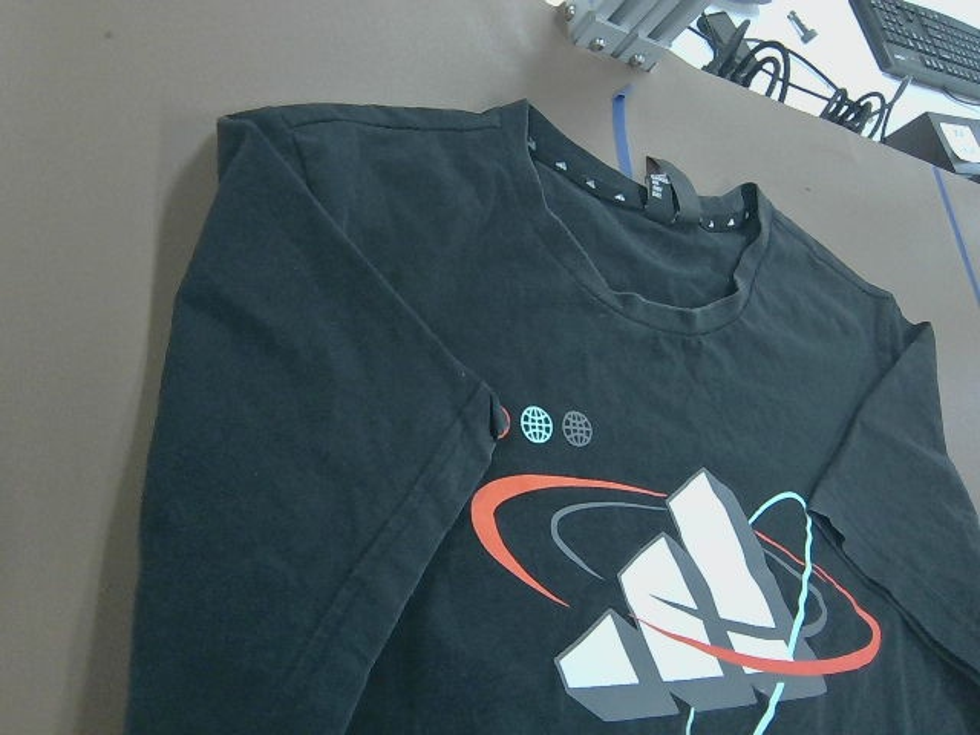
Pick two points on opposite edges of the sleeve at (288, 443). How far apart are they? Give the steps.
True size ≈ 12.8 cm
Edge pixels: (156, 421), (479, 477)
Size in pixels = √((479 - 156)² + (477 - 421)²) = 328 px
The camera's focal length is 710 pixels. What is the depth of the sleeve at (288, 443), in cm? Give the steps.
Distance = focal length × true size / size in pixels = 710 × 12.8 / 328 = 27.7 cm
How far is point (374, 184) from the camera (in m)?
0.328
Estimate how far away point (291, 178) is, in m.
0.288
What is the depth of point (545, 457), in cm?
33.0
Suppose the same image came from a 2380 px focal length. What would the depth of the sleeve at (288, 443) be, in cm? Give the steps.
Distance = focal length × true size / size in pixels = 2380 × 12.8 / 328 = 92.9 cm
